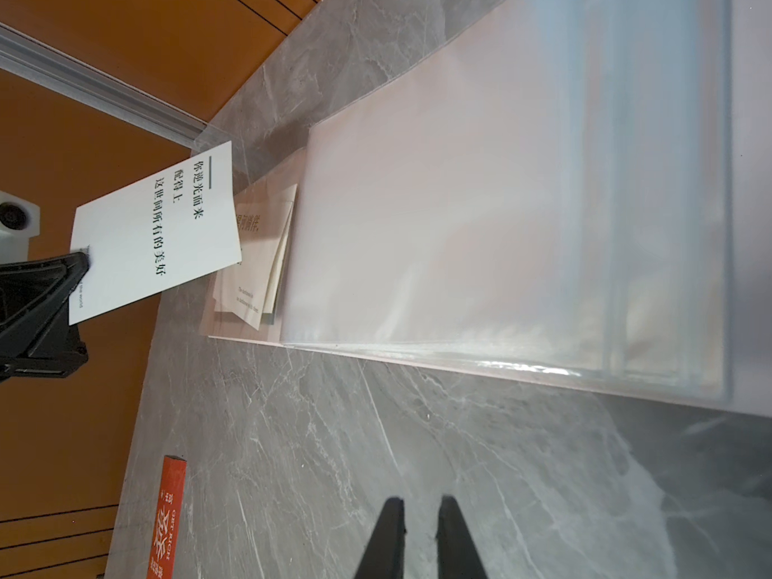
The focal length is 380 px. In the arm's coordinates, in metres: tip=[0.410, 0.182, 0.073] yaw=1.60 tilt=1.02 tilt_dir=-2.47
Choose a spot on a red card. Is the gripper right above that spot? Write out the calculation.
Red card: at (170, 498)
Spot straight below the gripper: (537, 489)
Offset right in the picture: about -0.436 m
Offset up in the picture: about -0.053 m
Picture right, in the arm's axes = (cos(yaw), sin(yaw)) = (cos(1.60), sin(1.60)) = (-0.029, 1.000)
Picture up, in the arm's axes = (-sin(yaw), cos(yaw)) = (-1.000, -0.029)
Move = offset right * picture right + offset up * picture up = -0.436 * (-0.029, 1.000) + (-0.053) * (-1.000, -0.029) = (0.066, -0.434) m
Target = tip + move = (0.410, 0.182) + (0.066, -0.434) = (0.476, -0.252) m
Length of the move = sqrt(0.066^2 + (-0.434)^2) = 0.439 m
Lined up (within 0.02 m)? 0.439 >= 0.02, so no
